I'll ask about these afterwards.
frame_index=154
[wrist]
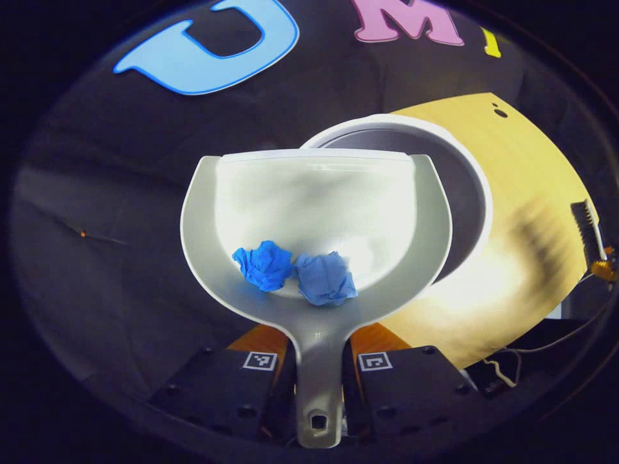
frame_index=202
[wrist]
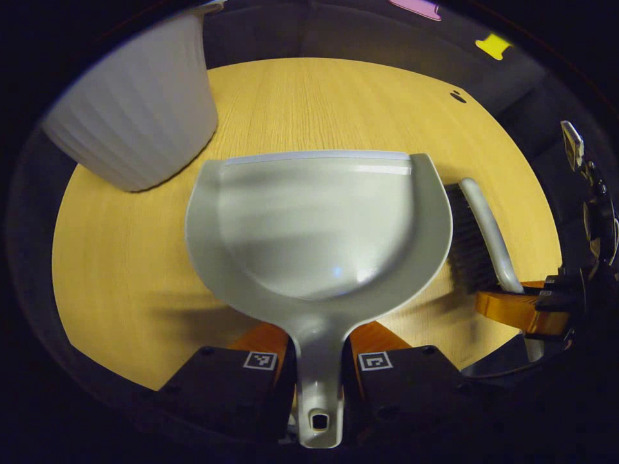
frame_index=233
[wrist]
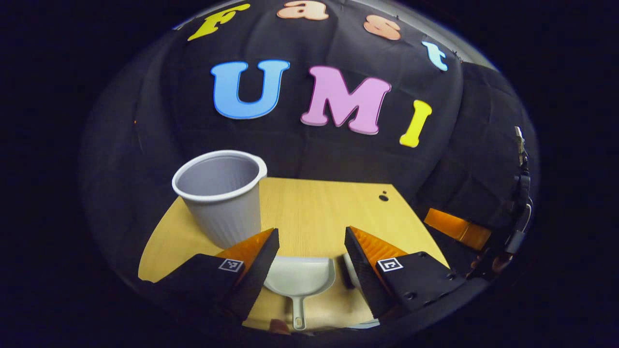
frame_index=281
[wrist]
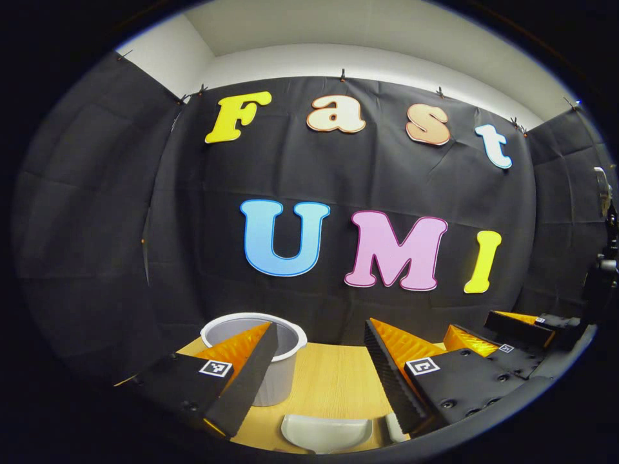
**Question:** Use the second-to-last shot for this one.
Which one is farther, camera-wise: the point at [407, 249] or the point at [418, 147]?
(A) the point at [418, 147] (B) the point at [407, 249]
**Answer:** A

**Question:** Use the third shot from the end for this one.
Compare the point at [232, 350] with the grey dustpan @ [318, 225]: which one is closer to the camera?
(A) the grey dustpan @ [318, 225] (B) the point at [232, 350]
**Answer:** B

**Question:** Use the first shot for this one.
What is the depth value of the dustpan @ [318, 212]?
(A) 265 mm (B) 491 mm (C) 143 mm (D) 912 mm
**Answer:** C

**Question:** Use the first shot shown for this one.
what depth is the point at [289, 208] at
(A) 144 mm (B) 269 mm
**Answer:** A

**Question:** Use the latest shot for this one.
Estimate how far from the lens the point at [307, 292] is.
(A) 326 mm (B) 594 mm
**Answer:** B

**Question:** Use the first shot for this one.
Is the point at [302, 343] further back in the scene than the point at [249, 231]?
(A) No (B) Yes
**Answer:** A

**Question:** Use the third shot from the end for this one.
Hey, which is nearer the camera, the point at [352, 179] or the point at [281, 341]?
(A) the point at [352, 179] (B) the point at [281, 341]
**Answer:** B

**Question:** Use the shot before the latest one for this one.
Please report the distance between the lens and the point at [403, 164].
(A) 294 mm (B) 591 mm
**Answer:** B

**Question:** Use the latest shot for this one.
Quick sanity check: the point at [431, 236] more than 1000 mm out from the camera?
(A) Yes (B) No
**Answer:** B

